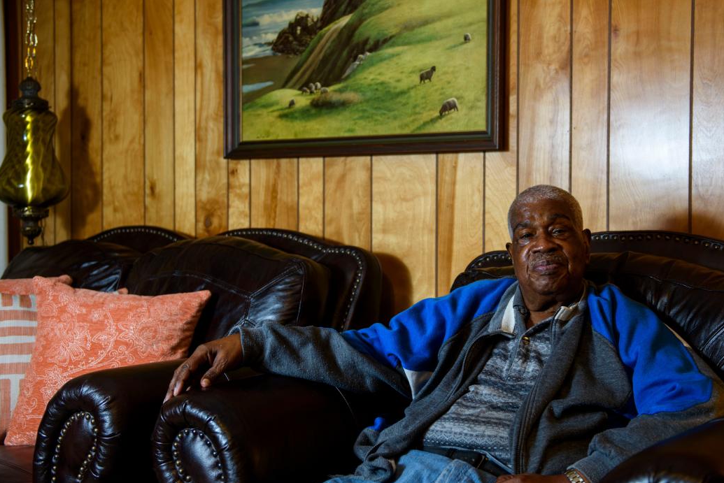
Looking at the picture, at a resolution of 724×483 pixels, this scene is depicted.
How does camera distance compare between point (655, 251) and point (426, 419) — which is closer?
point (426, 419)

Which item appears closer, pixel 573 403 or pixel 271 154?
pixel 573 403

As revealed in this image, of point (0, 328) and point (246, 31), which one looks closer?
point (0, 328)

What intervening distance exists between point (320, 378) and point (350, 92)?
114 centimetres

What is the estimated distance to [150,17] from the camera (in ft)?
9.74

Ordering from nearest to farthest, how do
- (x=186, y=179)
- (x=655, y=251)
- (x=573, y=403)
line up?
(x=573, y=403), (x=655, y=251), (x=186, y=179)

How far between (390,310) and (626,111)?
942 mm

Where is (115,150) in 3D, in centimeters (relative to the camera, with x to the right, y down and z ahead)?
(-99, -37, 310)

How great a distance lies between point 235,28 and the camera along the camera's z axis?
108 inches

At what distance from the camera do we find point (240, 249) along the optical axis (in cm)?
236

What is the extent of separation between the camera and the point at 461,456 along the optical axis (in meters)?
1.56

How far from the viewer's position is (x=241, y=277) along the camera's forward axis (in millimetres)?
2258

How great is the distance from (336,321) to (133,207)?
124cm

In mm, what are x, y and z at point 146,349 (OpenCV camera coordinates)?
(-580, 290, 2076)

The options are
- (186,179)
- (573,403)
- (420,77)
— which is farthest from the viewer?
(186,179)

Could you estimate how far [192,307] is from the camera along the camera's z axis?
84.8 inches

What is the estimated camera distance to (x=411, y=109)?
7.94ft

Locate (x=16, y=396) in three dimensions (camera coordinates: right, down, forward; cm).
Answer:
(-94, 42, 210)

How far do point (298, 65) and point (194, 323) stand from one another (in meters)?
1.00

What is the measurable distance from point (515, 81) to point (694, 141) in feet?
1.77

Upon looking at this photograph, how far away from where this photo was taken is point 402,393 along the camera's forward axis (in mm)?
1815

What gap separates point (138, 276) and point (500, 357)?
130 cm

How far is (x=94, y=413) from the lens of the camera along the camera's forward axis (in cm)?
158
